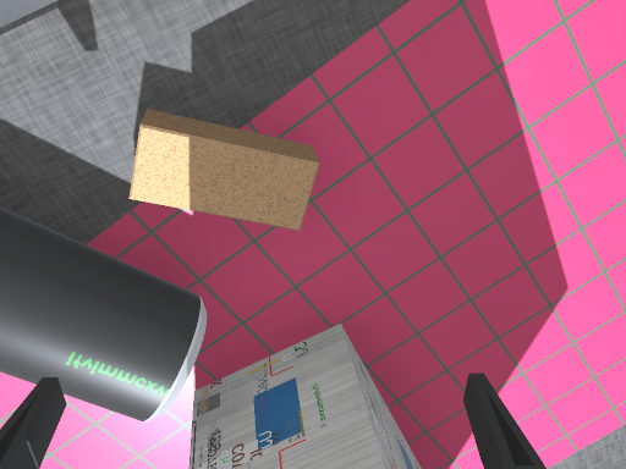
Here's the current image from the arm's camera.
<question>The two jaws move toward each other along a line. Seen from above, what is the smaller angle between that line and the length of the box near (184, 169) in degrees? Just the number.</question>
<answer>15</answer>
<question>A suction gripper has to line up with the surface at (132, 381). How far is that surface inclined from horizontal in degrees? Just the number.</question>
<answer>8</answer>
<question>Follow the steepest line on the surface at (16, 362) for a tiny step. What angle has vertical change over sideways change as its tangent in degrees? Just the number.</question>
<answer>14</answer>
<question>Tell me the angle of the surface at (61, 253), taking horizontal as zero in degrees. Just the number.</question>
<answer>82</answer>
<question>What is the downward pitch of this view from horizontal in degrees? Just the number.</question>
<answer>62</answer>
